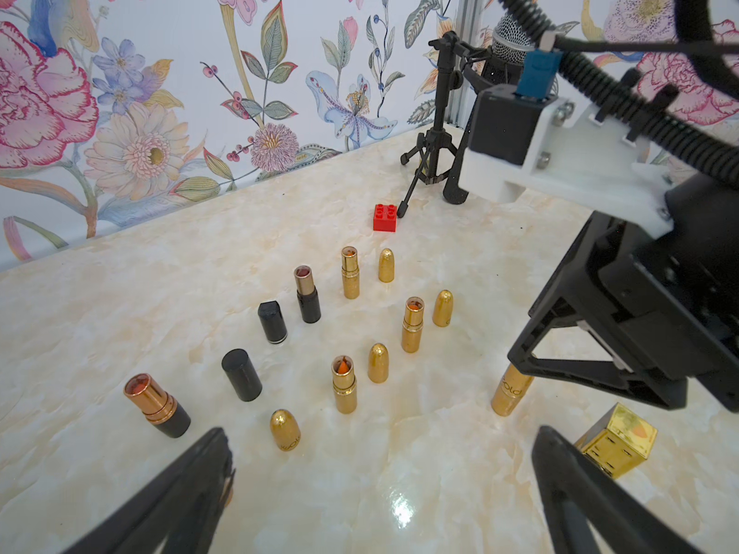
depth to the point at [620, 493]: 6.7 cm
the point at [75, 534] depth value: 22.1 cm
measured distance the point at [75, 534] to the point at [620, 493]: 31.7 cm
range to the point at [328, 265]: 39.8 cm
